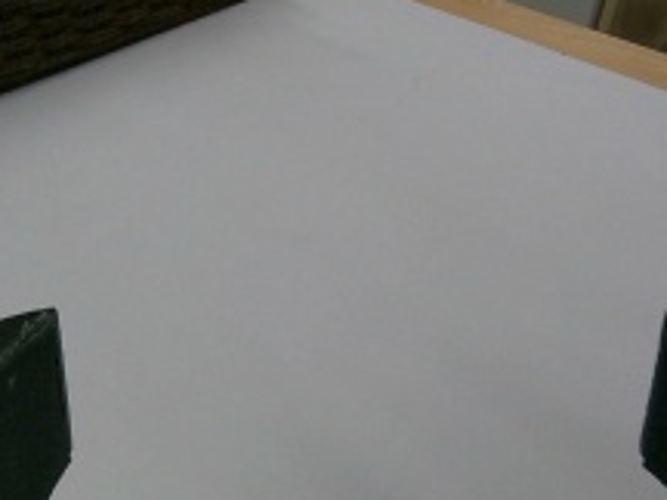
A string stretched from the spot at [97, 134] to the spot at [409, 186] would measure 17.6 centimeters.
The spot at [409, 186] has a depth from the camera of 34.7 centimeters.
The segment joining the spot at [304, 341] and the spot at [659, 486] has a length of 13.5 centimeters.
Measured from the camera, the spot at [455, 233] is 32.0 centimeters away.
